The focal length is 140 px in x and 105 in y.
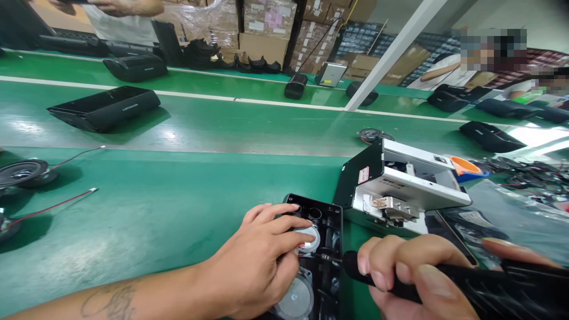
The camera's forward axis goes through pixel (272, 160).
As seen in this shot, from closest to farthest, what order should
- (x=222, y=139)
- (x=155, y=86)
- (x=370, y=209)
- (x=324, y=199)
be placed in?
(x=370, y=209) < (x=324, y=199) < (x=222, y=139) < (x=155, y=86)

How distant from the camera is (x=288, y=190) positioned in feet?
1.057

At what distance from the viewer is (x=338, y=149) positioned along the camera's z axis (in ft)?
1.493

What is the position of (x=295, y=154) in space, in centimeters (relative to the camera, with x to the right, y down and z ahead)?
(6.7, -2.4, 41.1)

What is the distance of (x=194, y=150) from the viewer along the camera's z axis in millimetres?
367

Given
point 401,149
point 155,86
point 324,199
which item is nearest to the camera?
point 401,149

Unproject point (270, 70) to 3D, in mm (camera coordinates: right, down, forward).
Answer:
(-12, -820, 951)

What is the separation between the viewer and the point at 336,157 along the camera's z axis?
1.388ft

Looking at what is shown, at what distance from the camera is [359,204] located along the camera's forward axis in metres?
0.235

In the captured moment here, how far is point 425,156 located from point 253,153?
1.168 ft

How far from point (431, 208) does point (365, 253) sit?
194 mm

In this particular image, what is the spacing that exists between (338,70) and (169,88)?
997 mm

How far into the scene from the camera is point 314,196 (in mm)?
318

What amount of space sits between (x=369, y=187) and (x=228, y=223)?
10.92 inches

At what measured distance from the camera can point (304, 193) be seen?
1.050 feet

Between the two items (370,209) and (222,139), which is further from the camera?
(222,139)

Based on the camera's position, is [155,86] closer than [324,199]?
No

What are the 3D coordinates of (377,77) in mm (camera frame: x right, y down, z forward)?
(409, -432, 544)

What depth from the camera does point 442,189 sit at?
201mm

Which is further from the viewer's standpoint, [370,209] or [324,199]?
[324,199]

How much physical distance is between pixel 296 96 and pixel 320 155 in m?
0.502

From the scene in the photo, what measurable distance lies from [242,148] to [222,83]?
2.761ft

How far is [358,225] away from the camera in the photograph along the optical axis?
281mm
